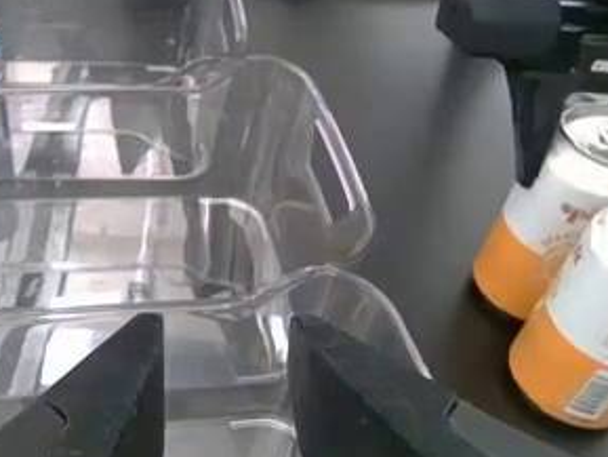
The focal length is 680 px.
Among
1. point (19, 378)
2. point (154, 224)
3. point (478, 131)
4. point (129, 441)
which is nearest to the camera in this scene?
point (129, 441)

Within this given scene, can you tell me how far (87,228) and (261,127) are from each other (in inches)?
5.13

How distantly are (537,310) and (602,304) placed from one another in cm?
5.2

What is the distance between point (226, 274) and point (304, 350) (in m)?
0.335

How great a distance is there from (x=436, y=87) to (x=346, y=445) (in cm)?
57.1

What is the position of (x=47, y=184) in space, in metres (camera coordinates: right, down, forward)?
(-0.177, -0.030, 0.447)

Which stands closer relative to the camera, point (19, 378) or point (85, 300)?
point (19, 378)

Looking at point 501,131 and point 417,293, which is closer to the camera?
point 417,293

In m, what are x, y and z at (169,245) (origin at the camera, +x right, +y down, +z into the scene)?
(-0.088, 0.011, 0.434)

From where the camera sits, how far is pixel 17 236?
1.349 feet

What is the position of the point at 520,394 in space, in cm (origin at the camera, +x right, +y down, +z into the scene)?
(11.8, 9.3, 40.8)

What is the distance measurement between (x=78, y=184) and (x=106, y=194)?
2.1 centimetres

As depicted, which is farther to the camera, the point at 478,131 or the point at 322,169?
the point at 478,131

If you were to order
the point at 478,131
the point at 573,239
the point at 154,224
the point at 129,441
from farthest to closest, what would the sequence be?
the point at 478,131 > the point at 154,224 > the point at 573,239 > the point at 129,441

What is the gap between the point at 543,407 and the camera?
0.389 meters

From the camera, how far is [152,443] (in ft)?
0.287

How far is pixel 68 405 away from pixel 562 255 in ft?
1.193

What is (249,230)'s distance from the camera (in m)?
0.455

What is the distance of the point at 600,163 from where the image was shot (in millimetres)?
368

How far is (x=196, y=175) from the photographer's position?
48.2cm

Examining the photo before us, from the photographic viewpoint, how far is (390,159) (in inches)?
21.26

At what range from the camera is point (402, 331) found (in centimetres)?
28.3

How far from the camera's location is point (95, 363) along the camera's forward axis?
0.081 meters
